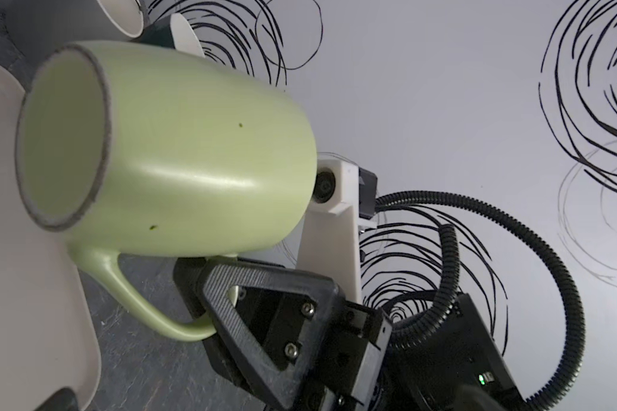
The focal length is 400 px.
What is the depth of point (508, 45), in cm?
59.5
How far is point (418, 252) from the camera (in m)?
0.63
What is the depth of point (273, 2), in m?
0.68
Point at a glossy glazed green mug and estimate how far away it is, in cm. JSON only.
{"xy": [168, 152], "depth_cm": 12.5}
